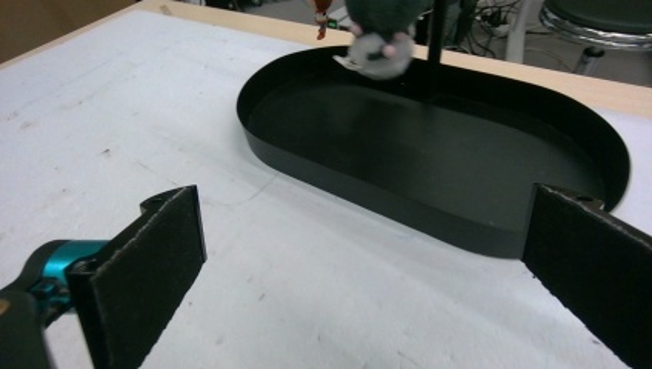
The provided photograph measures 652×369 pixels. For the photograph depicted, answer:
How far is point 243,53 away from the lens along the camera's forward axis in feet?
1.368

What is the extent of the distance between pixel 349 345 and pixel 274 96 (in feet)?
0.816

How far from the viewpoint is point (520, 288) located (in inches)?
7.50

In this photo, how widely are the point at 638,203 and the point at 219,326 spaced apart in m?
0.282

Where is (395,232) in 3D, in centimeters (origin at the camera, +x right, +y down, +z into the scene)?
(4.8, 3.2, 22.3)

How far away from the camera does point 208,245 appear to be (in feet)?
0.754

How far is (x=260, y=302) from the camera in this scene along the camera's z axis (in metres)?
0.200

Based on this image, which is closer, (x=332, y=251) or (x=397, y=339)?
(x=397, y=339)

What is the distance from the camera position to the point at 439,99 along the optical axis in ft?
1.018

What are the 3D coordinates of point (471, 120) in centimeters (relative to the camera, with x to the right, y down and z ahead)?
(12.7, -5.6, 28.7)

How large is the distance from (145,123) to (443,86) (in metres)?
0.293

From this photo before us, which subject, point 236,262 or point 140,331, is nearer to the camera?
point 140,331

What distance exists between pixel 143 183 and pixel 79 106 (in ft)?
0.582

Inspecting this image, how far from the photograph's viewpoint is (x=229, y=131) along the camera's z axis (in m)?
0.312

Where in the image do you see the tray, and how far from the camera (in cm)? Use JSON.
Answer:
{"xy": [431, 145], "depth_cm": 27.3}

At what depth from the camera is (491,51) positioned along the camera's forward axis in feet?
5.041

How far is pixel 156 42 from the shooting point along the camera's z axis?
18.27 inches

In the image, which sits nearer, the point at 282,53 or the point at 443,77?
the point at 443,77
